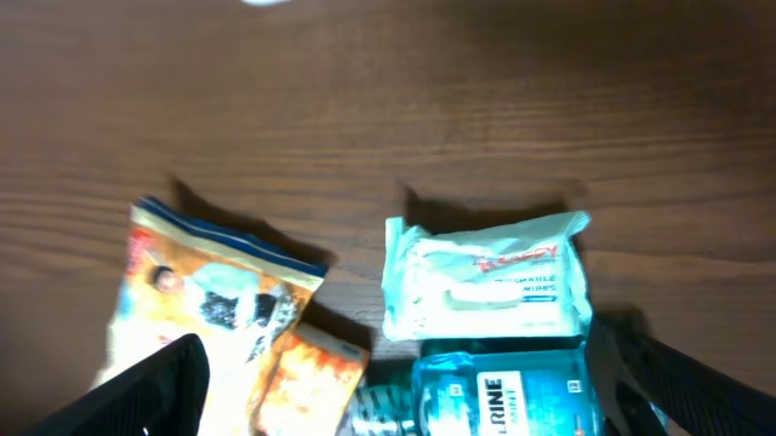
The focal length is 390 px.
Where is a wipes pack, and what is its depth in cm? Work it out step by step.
Location: (483, 284)
Edge pixels: (383, 279), (583, 273)
Apparent span = sqrt((583 - 383)^2 + (279 - 273)^2) = 200 px
Physical span: about 11.3 cm
Distance from the camera = focal length * physical span / apparent span = 390 * 11.3 / 200 = 22.0 cm
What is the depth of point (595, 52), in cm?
23.2
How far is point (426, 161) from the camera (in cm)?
25.4
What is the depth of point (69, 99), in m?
0.301
